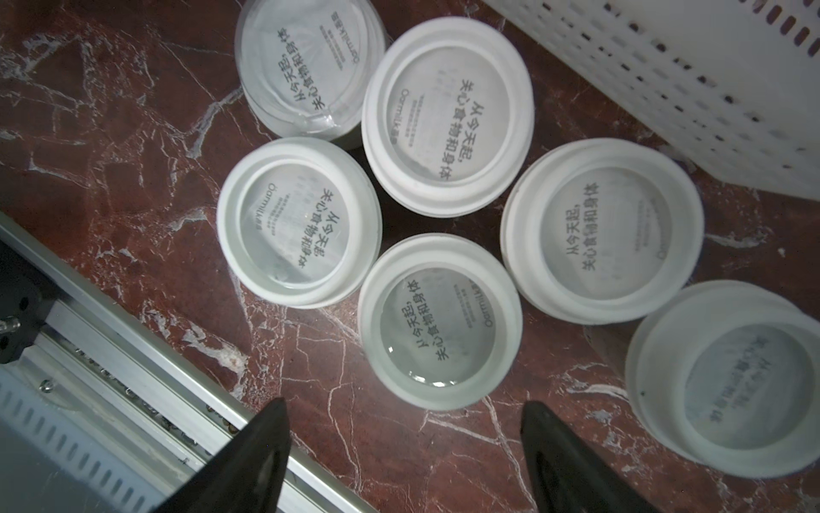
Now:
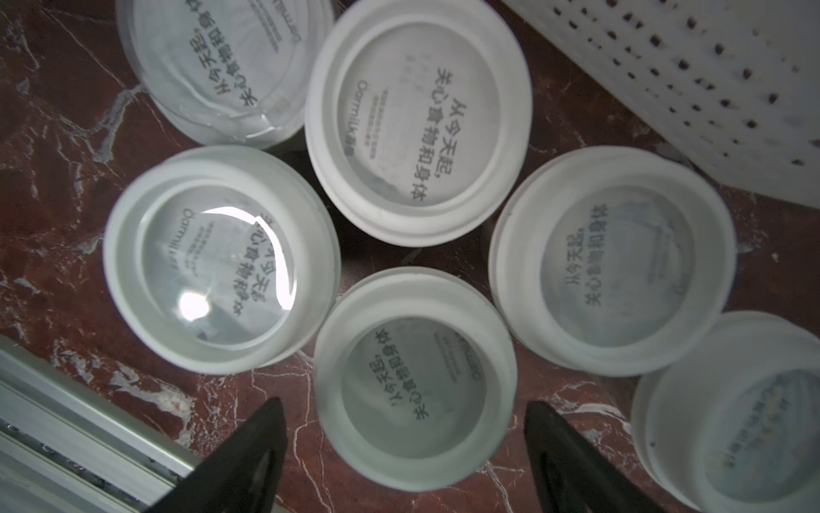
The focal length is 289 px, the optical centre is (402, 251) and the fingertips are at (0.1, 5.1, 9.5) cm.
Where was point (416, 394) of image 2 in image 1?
[438, 338]
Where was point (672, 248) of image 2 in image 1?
[652, 220]
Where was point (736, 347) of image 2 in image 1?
[712, 305]
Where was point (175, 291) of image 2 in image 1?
[258, 245]
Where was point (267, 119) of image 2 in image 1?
[332, 119]
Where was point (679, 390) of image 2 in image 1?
[662, 342]
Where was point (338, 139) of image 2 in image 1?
[386, 131]
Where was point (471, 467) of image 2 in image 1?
[480, 395]
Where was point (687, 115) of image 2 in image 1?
[675, 116]
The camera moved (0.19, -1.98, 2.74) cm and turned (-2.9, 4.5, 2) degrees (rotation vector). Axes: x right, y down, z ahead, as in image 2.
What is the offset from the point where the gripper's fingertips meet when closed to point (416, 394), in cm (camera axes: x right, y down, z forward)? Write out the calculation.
Match in image 1: (438, 338)
Lens distortion: small
Without the rotation = (438, 338) rotated by (2.9, -4.5, -2) degrees = (417, 321)
Parallax in y = 321 - 394 = -73 px
Pixels from centre = 321 - 251 = 70 px
Depth = (focal length · move down - pixels from centre · move ahead) / parallax = (289 · (-1.98) - 70 · 2.74) / (-73) = (-572.22 - 191.8) / (-73) = -764.02 / (-73) = 10.5 cm
Right of the camera ≈ 0.5 cm
Down from the camera ≈ 4.8 cm
Offset = (right, down, depth) - fingertips = (0.5, 4.8, 10.5) - (0.1, 5.1, 9.5) = (0.4, -0.3, 1.0) cm
Is that point where the fingertips would close? maybe
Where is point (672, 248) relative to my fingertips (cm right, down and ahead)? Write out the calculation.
Match in image 1: (652, 220)
Lens distortion: small
Without the rotation = (652, 220) rotated by (2.9, -4.5, -2) degrees = (615, 200)
Parallax in x = 615 - 672 = -57 px
Pixels from centre = 615 - 402 = 213 px
Depth = (focal length · move right - pixels from centre · move ahead) / parallax = (289 · 0.19 - 213 · 2.74) / (-57) = (54.91 - 583.62) / (-57) = -528.71 / (-57) = 9.3 cm
Right of the camera = (x - centre x) · depth / focal length = (672 - 402) · 9.3 / 289 = 8.7 cm
Down from the camera = (y - centre y) · depth / focal length = (248 - 251) · 9.3 / 289 = -0.1 cm
Offset = (right, down, depth) - fingertips = (8.7, -0.1, 9.3) - (0.1, 5.1, 9.5) = (8.6, -5.2, -0.2) cm
Is that point where the fingertips would close? no
